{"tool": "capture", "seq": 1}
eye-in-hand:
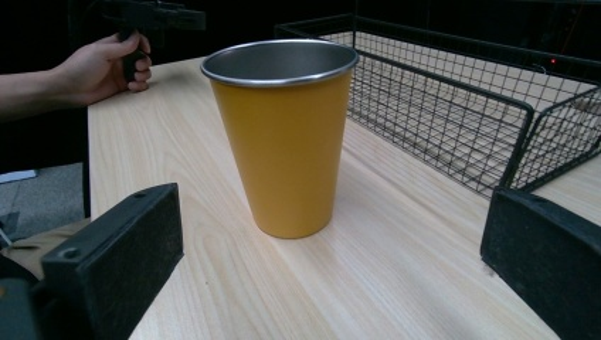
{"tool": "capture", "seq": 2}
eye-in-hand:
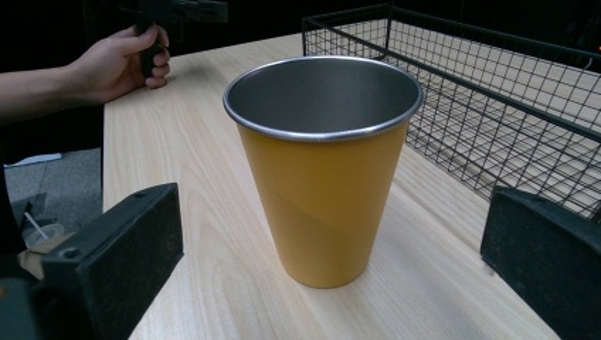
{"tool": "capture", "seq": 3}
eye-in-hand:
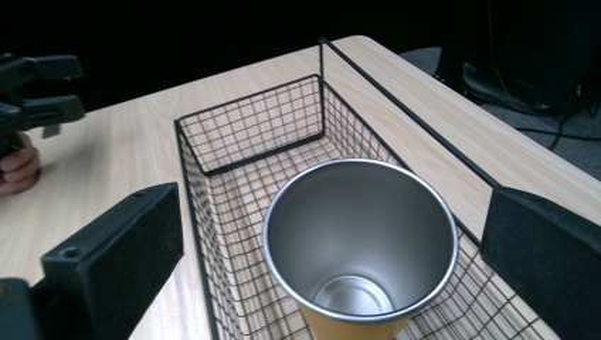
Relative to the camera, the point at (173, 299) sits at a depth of 24.3 cm.
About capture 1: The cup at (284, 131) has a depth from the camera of 15.5 cm.
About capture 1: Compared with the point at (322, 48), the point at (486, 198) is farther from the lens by 3.8 cm.
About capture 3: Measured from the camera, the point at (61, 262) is 5.3 cm away.
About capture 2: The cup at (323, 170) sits 11.7 cm from the camera.
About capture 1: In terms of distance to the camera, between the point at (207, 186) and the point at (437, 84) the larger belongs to the point at (437, 84).
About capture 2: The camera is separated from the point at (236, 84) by 14.8 cm.
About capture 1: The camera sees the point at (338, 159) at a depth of 19.2 cm.
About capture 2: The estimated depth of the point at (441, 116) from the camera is 33.6 cm.
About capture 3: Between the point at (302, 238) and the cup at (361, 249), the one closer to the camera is the point at (302, 238).
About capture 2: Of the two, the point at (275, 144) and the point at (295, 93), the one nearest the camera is the point at (275, 144).
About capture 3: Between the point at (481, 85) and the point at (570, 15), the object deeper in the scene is the point at (481, 85).
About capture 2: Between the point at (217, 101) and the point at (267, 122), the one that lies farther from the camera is the point at (217, 101).
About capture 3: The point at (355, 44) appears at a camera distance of 52.7 cm.
